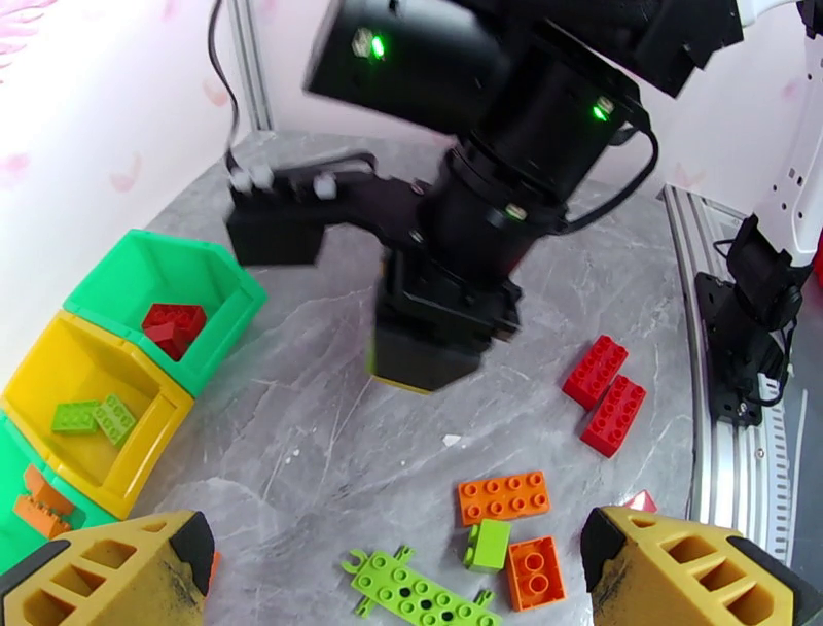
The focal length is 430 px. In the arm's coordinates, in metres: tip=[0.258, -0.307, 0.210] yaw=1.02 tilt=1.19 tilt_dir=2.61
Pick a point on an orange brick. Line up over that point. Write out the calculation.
Orange brick: pixel (512, 496)
Where the gripper would land: (415, 596)
Gap right in the image: about 0.070 m
Gap up in the image: about 0.069 m
Image right, in the arm's axes = (cos(yaw), sin(yaw)) = (cos(1.02), sin(1.02)) = (0.523, 0.852)
Image up, in the arm's axes = (-sin(yaw), cos(yaw)) = (-0.852, 0.523)
Move = gap right * image right + gap up * image up = 0.070 * (0.523, 0.852) + 0.069 * (-0.852, 0.523) = (-0.022, 0.096) m
Target = tip + move = (0.258, -0.307) + (-0.022, 0.096) = (0.236, -0.211) m
Length of the move = sqrt((-0.022)^2 + 0.096^2) = 0.098 m
Lined up already (within 0.02 m)? 0.098 >= 0.02, so no
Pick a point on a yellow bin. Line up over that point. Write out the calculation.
Yellow bin: pixel (78, 361)
Where the gripper would land: (415, 596)
Gap right in the image: about -0.340 m
Gap up in the image: about 0.177 m
Image right, in the arm's axes = (cos(yaw), sin(yaw)) = (cos(1.02), sin(1.02)) = (0.523, 0.852)
Image up, in the arm's axes = (-sin(yaw), cos(yaw)) = (-0.852, 0.523)
Move = gap right * image right + gap up * image up = -0.340 * (0.523, 0.852) + 0.177 * (-0.852, 0.523) = (-0.329, -0.197) m
Target = tip + move = (0.258, -0.307) + (-0.329, -0.197) = (-0.071, -0.504) m
Length of the move = sqrt((-0.329)^2 + (-0.197)^2) = 0.383 m
Lined up already (within 0.02 m)? 0.383 >= 0.02, so no
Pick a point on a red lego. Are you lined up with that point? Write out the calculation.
Red lego: pixel (589, 379)
Where the gripper would land: (415, 596)
Gap right in the image: about 0.147 m
Gap up in the image: about 0.157 m
Image right, in the arm's axes = (cos(yaw), sin(yaw)) = (cos(1.02), sin(1.02)) = (0.523, 0.852)
Image up, in the arm's axes = (-sin(yaw), cos(yaw)) = (-0.852, 0.523)
Move = gap right * image right + gap up * image up = 0.147 * (0.523, 0.852) + 0.157 * (-0.852, 0.523) = (-0.057, 0.207) m
Target = tip + move = (0.258, -0.307) + (-0.057, 0.207) = (0.201, -0.100) m
Length of the move = sqrt((-0.057)^2 + 0.207^2) = 0.215 m
Lined up (within 0.02 m)? 0.215 >= 0.02, so no
